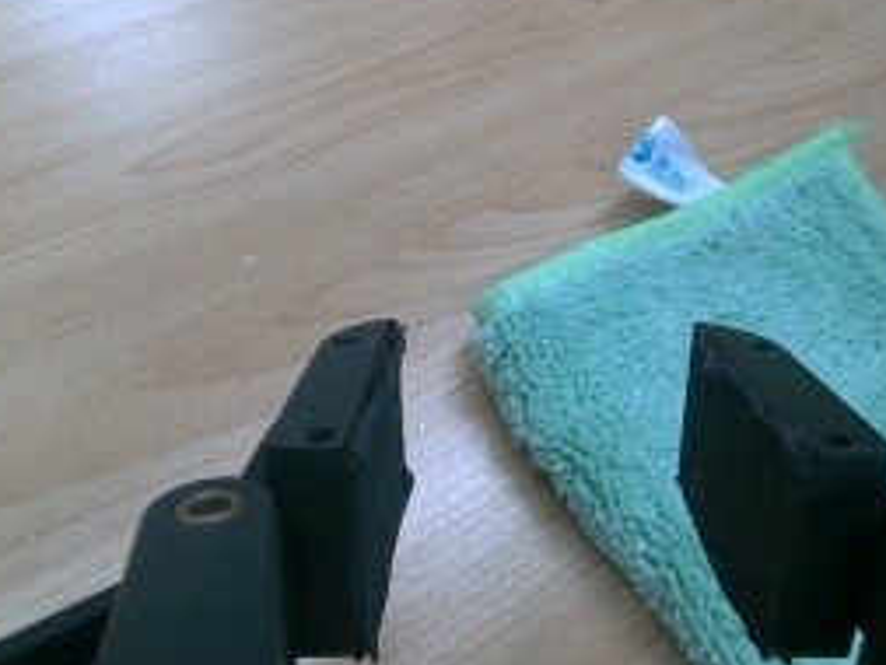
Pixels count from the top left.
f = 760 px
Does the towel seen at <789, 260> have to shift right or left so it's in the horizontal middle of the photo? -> left
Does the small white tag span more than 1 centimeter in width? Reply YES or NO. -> YES
